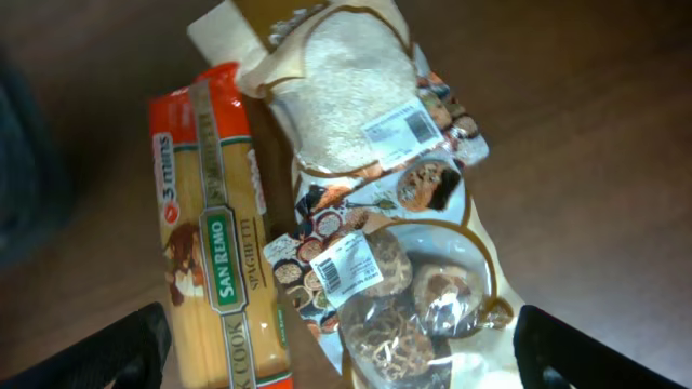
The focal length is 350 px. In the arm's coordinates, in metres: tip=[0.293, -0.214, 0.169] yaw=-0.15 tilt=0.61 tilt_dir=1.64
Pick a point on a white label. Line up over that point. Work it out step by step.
White label: at (344, 266)
Spot straight below the gripper: (376, 281)
Gap right in the picture ≈ -0.023 m
Gap up in the picture ≈ 0.010 m
Picture right, in the arm's axes = (cos(yaw), sin(yaw)) = (cos(-0.15), sin(-0.15)) = (0.989, -0.149)
Picture up, in the arm's axes = (-sin(yaw), cos(yaw)) = (0.149, 0.989)
Move = gap right × picture right + gap up × picture up = -0.023 × (0.989, -0.149) + 0.010 × (0.149, 0.989) = (-0.021, 0.013) m
Goal = tip + move = (0.293, -0.214) + (-0.021, 0.013) = (0.272, -0.201) m
Length of the move = √((-0.021)² + 0.013²) = 0.025 m
Lined up already (within 0.02 m)? 0.025 ≥ 0.02, so no
